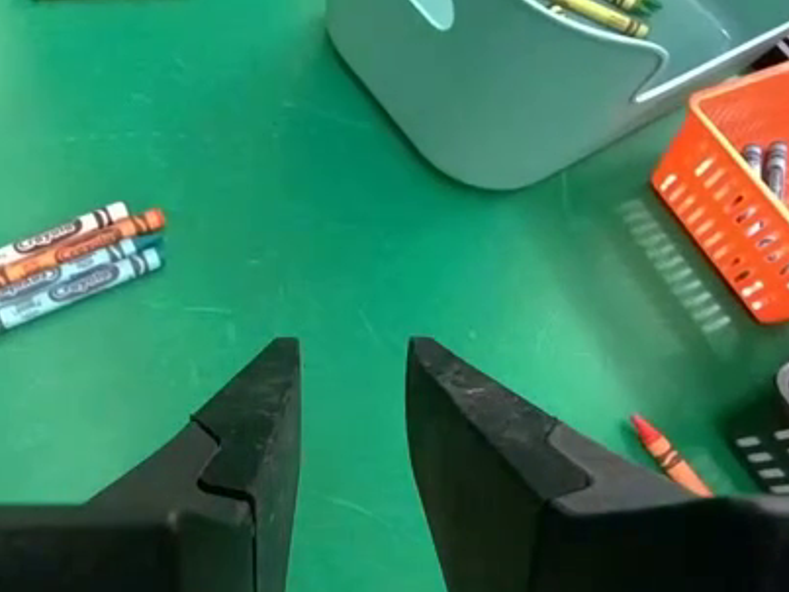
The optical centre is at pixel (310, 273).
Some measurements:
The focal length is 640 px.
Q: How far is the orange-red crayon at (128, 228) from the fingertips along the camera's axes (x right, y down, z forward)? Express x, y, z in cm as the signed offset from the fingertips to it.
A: (-8.8, -3.5, 16.7)
